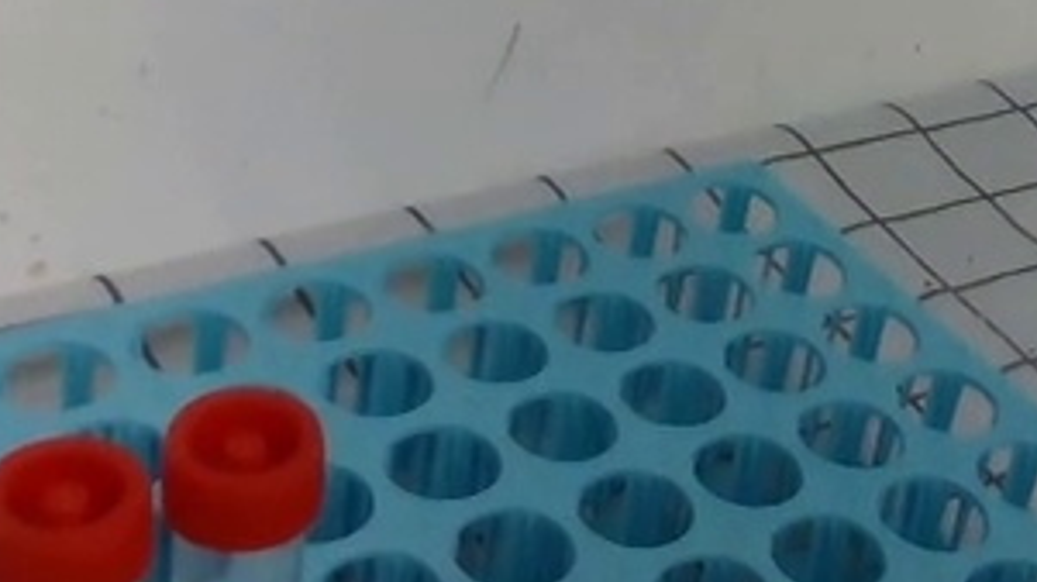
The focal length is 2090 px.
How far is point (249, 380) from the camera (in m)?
0.508
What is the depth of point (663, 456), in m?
0.489
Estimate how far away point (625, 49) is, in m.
0.674
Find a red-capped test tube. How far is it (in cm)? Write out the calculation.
Location: (242, 463)
Edges: (173, 542), (301, 542)
Span in pixels = 301 - 173 = 128 px
Actual span ≈ 2.5 cm
Distance from the camera = focal length · actual span / span in pixels = 2090 · 2.5 / 128 = 40.8 cm
